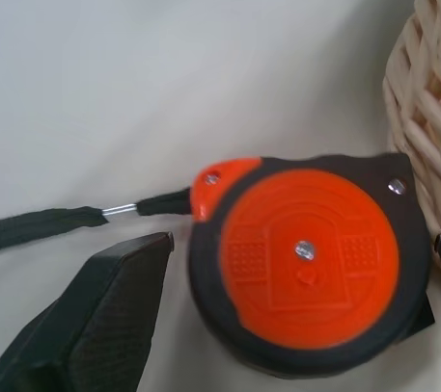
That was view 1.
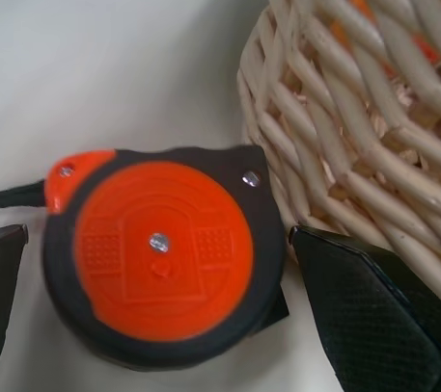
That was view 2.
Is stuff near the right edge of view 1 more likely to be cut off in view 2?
No
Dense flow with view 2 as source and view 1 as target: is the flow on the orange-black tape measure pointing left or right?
Right
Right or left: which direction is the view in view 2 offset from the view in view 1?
Right
